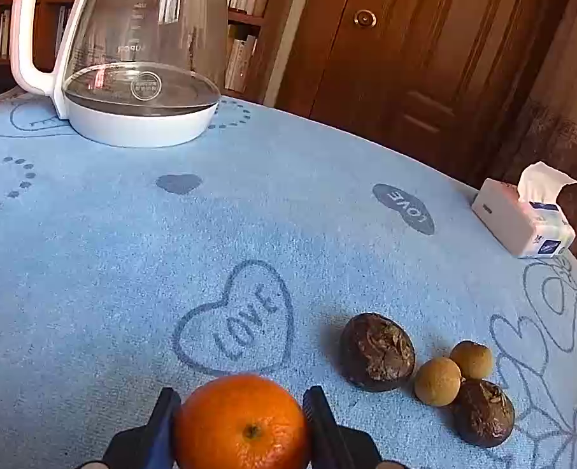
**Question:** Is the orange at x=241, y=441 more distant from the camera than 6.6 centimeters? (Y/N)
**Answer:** Y

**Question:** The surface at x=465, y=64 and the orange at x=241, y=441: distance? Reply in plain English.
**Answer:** They're about 142.2 centimeters apart.

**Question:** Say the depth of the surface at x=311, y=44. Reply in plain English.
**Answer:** It's roughly 124.1 centimeters from the lens.

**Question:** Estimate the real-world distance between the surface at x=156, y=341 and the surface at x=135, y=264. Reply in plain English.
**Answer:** 5.1 centimeters or so.

